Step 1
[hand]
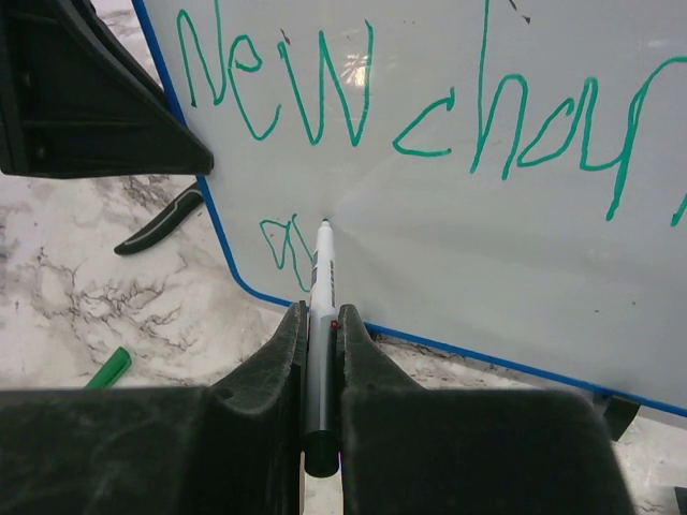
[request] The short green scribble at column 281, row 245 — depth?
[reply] about 245 mm
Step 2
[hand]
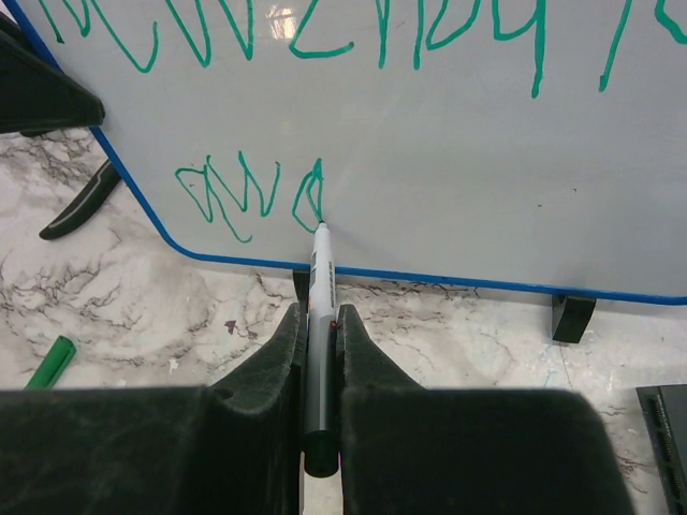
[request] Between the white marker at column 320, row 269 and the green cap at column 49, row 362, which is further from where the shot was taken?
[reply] the green cap
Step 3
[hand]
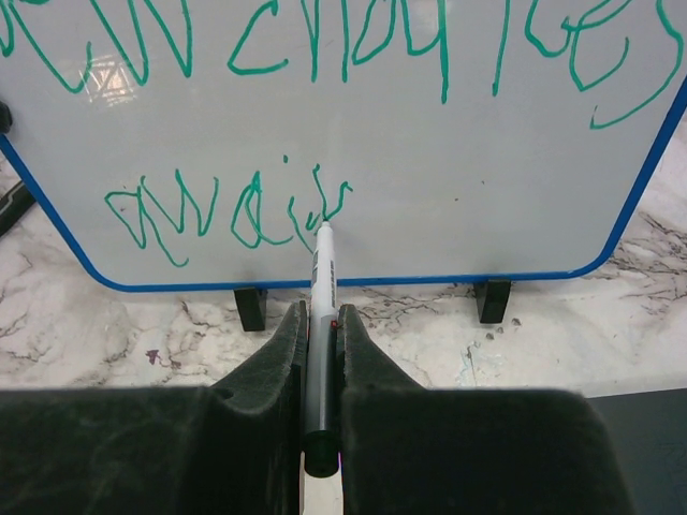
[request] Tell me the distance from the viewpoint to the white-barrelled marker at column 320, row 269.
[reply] about 170 mm
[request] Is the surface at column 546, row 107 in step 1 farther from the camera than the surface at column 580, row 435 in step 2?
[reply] yes
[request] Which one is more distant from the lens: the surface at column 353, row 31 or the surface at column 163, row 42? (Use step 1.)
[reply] the surface at column 163, row 42
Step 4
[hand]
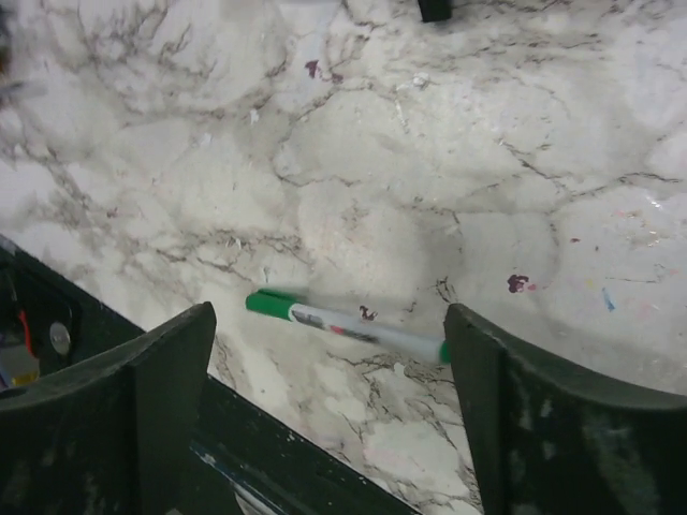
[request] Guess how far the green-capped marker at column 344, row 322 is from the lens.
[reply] about 232 mm
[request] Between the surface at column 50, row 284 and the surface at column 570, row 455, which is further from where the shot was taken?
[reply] the surface at column 50, row 284
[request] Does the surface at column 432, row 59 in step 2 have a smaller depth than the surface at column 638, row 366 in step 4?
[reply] yes
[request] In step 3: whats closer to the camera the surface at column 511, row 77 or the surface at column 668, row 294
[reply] the surface at column 511, row 77
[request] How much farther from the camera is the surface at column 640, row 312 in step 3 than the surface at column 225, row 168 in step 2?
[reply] 47 mm
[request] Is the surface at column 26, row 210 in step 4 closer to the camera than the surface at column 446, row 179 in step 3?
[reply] no
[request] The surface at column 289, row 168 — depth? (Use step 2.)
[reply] about 193 mm
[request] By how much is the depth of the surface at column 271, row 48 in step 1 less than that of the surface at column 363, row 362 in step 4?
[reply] 68 mm
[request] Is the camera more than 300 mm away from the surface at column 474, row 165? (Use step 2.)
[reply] no
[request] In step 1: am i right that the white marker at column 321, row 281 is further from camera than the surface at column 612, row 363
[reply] no
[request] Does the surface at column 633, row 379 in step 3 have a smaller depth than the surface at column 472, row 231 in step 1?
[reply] no
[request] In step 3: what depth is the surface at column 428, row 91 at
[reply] about 173 mm
